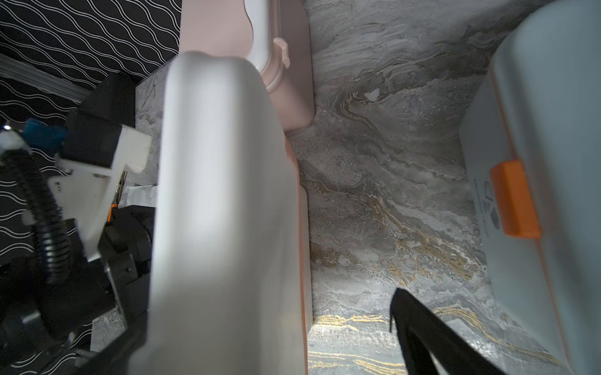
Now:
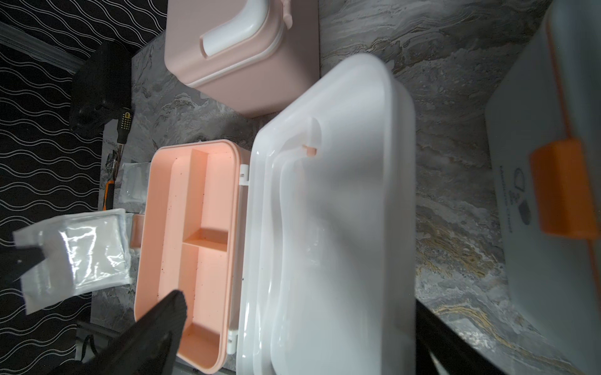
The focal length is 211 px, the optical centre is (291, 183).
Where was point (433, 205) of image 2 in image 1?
[421, 215]
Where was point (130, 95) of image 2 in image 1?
[134, 121]
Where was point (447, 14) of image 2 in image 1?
[422, 50]
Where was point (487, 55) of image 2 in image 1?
[457, 84]
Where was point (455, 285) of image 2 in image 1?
[446, 288]
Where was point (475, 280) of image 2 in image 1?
[463, 282]
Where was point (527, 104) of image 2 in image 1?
[486, 130]
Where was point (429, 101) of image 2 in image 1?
[412, 123]
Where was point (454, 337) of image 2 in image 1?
on the gripper
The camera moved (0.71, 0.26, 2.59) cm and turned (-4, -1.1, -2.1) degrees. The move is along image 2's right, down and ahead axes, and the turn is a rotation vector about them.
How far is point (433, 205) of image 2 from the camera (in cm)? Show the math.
Same point in image 1: (421, 215)
Lens distortion: small
Corrected for the turn = (421, 215) rotated by (4, 1.1, 2.1) degrees = (424, 205)
Parallax in x = 424 - 433 = -9 px, too small to triangulate
Estimated depth: about 23.9 cm
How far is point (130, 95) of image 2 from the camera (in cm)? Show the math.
Same point in image 1: (134, 121)
Lens distortion: small
Corrected for the turn = (134, 121) rotated by (4, 1.1, 2.1) degrees = (139, 100)
Parallax in x = 139 - 130 = 9 px, too small to triangulate
Estimated depth: about 59.4 cm
